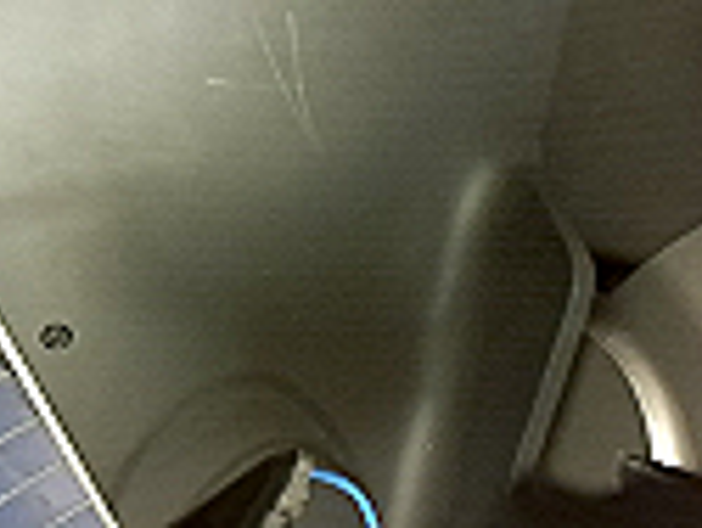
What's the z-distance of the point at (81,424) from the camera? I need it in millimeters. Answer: Somewhere near 177 millimeters.
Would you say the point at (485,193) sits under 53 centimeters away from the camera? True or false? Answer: True.
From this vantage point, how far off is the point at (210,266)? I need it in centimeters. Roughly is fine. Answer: Estimated at 19 centimeters.
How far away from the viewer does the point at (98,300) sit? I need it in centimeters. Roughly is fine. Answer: 18 centimeters or so.
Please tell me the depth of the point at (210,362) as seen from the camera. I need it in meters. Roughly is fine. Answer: 0.19 meters or so.
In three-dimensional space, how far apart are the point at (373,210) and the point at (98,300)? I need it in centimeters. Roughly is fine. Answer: Roughly 11 centimeters.
